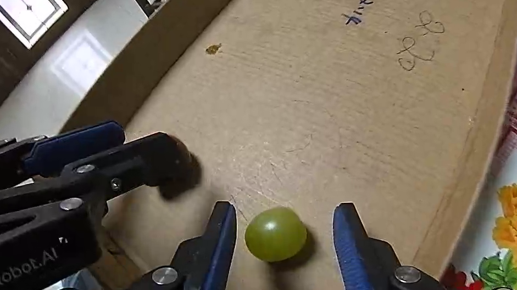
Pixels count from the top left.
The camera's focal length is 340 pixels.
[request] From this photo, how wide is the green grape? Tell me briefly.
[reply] About 23 mm across.
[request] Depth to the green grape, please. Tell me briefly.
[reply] 124 mm.
